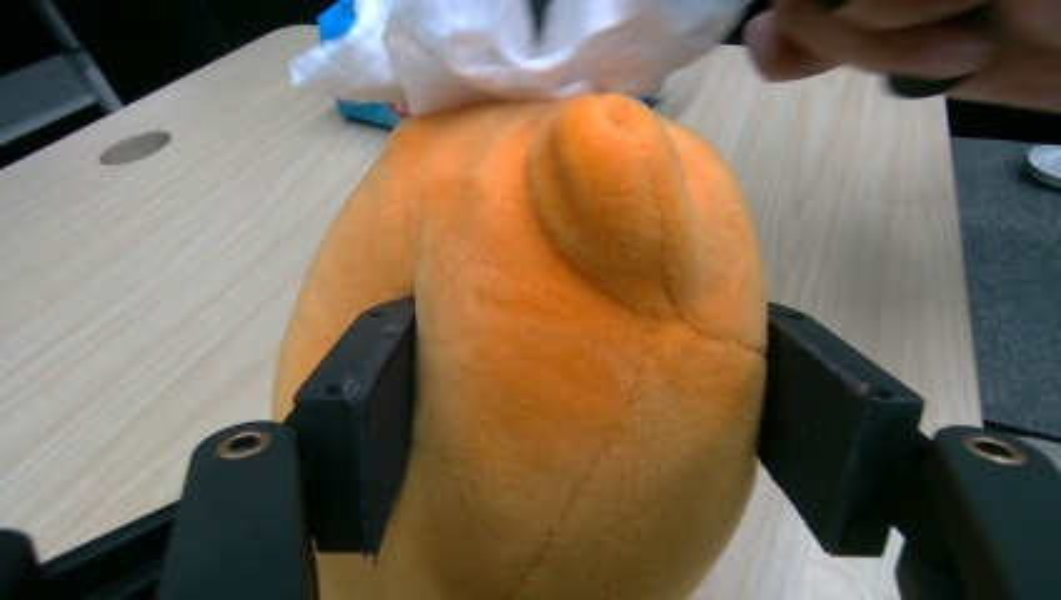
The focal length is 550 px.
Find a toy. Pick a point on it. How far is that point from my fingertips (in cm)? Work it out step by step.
Where the fingertips would meet: at (576, 336), depth: about 11.4 cm
Toy: at (544, 213), depth: about 7.9 cm
Forward = object depth - fingertip depth = 7.9 - 11.4 = -3.5 cm
Right of the fingertips: about -0.8 cm
Down from the fingertips: about -2.0 cm
Distance = sqrt(forward^2 + right^2 + down^2) = sqrt((-3.5)^2 + (-0.8)^2 + (-2.0)^2) = 4.1 cm
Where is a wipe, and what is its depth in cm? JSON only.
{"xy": [436, 56], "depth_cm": 10.4}
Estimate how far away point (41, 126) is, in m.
1.58
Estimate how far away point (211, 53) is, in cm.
138.4
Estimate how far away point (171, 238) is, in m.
0.31
